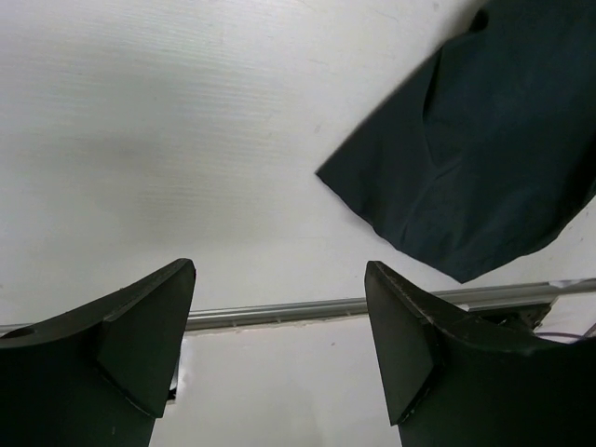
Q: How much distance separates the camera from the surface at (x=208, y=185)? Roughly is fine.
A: The depth is 29 cm.
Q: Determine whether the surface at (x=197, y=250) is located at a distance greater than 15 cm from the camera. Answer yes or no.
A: yes
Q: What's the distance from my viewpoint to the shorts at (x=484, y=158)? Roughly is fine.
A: About 35 cm from the camera.
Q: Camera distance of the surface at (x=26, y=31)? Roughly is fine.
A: Somewhere near 20 cm.
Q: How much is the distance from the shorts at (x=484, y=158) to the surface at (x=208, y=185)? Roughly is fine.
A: The distance is about 26 cm.
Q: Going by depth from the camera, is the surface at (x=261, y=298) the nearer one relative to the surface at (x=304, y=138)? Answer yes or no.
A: no
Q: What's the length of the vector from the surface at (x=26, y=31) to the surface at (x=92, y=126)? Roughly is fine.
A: Roughly 6 cm in a straight line.
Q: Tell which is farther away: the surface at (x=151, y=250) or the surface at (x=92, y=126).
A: I think the surface at (x=151, y=250).
